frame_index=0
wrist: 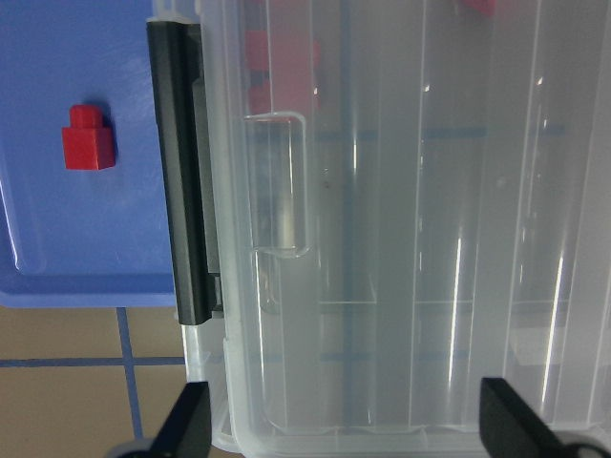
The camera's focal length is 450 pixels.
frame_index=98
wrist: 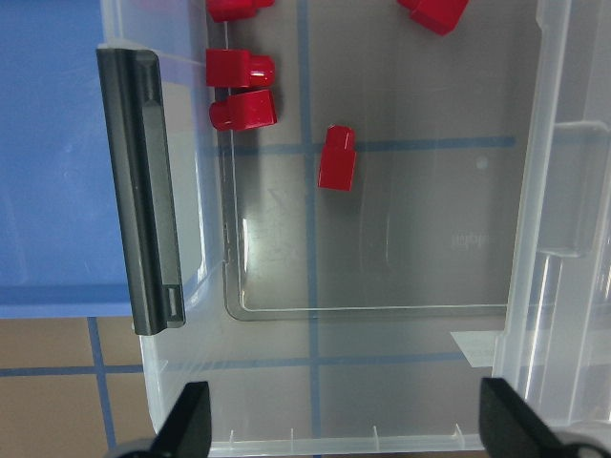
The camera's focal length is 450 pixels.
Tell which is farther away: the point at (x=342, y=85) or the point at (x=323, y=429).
The point at (x=323, y=429).

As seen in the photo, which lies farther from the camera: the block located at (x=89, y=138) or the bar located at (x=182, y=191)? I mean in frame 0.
The block.

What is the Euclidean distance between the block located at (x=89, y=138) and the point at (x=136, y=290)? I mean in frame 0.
155 millimetres.

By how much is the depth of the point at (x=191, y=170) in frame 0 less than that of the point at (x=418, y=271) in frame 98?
221 millimetres.

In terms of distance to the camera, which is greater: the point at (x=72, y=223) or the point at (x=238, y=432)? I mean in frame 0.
The point at (x=72, y=223).

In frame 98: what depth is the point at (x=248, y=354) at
500 millimetres.

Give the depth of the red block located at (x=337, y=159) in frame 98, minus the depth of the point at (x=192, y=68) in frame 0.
169 millimetres.

